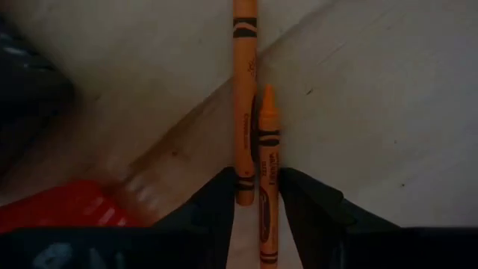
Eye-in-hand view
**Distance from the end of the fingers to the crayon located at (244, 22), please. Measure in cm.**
6.5 centimeters

